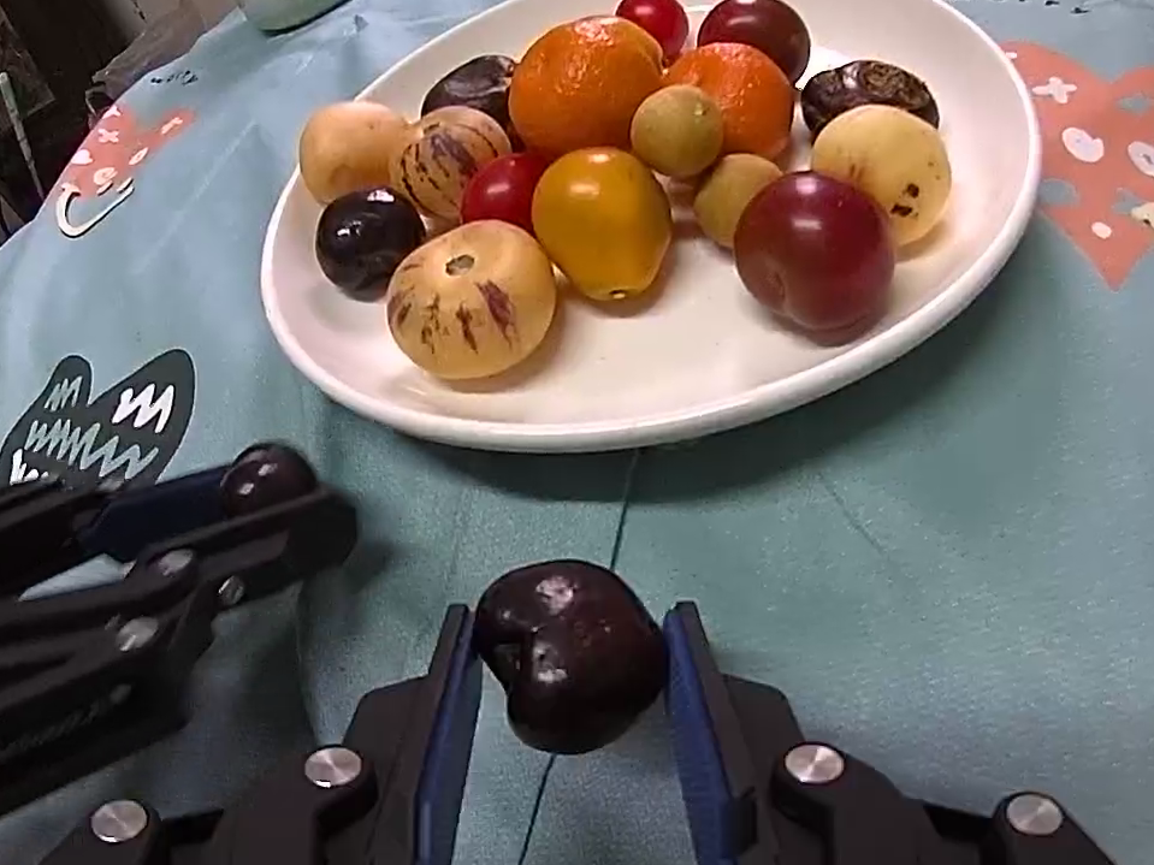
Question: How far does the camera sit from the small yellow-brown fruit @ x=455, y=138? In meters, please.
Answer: The small yellow-brown fruit @ x=455, y=138 sits about 0.223 m away.

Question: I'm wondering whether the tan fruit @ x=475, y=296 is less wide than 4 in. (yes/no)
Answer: Yes.

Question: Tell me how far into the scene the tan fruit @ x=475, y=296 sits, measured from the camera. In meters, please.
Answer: The depth is 0.179 m.

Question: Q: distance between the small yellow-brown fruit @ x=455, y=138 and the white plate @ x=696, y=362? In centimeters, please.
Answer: ~11.0 cm

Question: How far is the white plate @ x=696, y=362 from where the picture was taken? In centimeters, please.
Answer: Depth: 18.8 cm.

